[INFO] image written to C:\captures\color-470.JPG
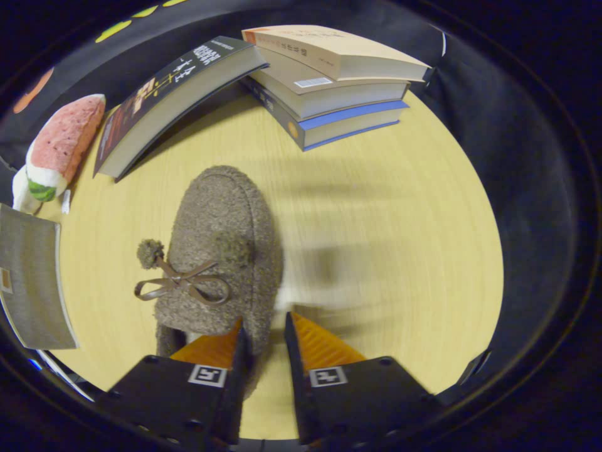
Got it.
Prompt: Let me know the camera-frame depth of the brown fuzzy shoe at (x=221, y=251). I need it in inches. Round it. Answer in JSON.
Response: {"value_in": 4}

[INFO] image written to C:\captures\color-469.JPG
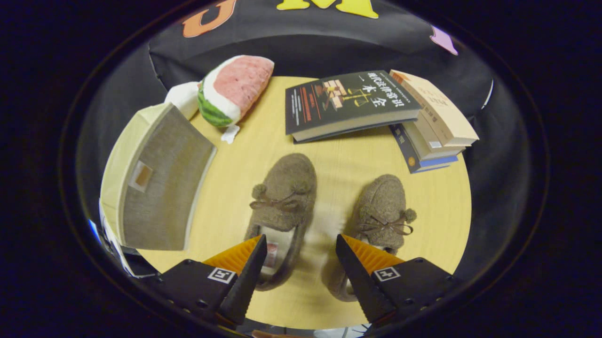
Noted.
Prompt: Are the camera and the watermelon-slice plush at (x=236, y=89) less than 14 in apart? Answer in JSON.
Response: {"value": true}

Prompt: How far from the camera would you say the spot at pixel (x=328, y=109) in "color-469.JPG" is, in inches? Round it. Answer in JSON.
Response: {"value_in": 10}

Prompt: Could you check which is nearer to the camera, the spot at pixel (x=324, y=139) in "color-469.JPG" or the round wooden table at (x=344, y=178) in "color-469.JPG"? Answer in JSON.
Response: {"value": "round wooden table at (x=344, y=178) in \"color-469.JPG\""}

